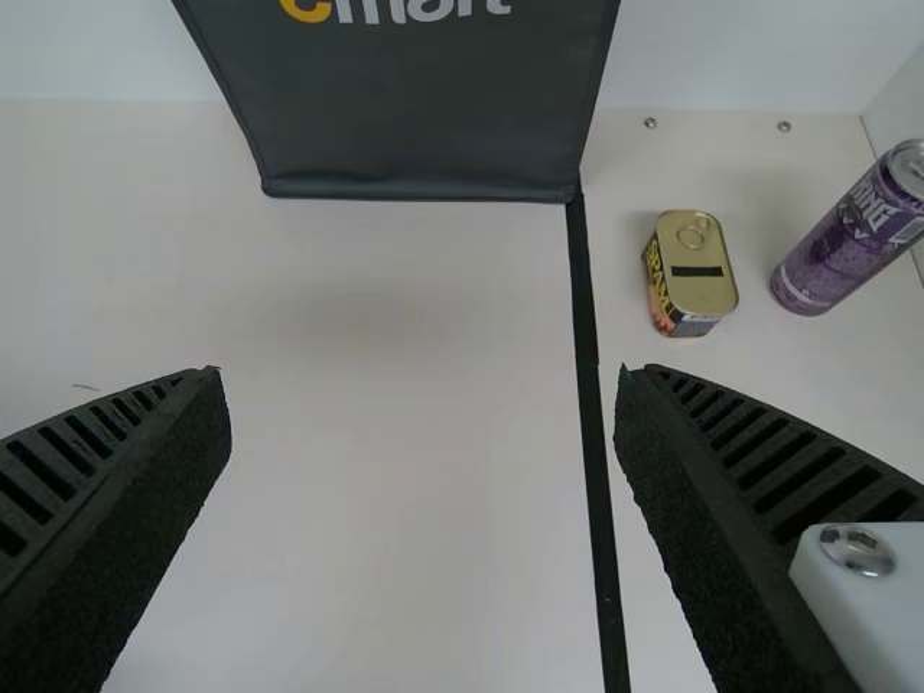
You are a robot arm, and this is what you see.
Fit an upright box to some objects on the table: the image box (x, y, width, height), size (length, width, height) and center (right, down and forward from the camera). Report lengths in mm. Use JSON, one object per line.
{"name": "rectangular tin can", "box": [642, 211, 97, 127], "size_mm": [107, 65, 42], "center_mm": [188, -58, 481]}

